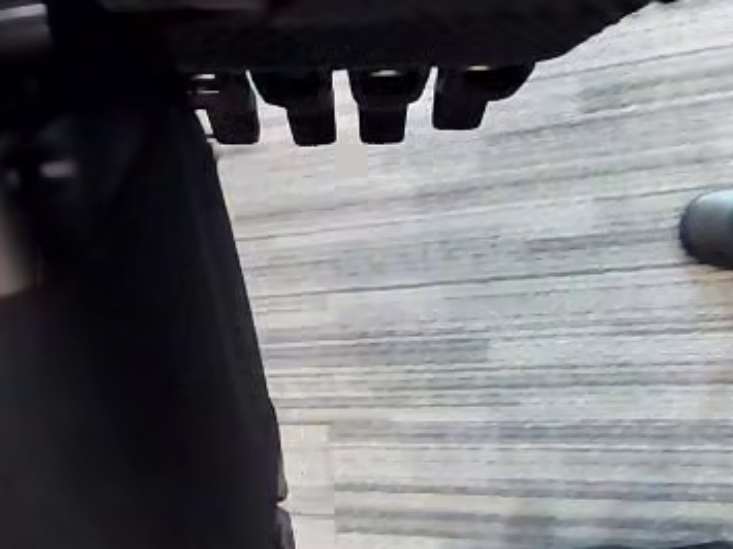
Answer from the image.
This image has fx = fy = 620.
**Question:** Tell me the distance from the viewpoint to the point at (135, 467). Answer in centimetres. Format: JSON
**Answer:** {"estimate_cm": 6}

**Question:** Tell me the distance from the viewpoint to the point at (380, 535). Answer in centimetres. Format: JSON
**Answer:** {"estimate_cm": 58}

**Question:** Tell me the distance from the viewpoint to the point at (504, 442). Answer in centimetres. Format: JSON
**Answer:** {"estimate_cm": 56}

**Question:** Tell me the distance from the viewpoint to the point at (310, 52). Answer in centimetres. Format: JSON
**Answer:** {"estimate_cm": 6}

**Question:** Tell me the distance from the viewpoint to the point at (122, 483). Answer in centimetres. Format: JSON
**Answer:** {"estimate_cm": 6}

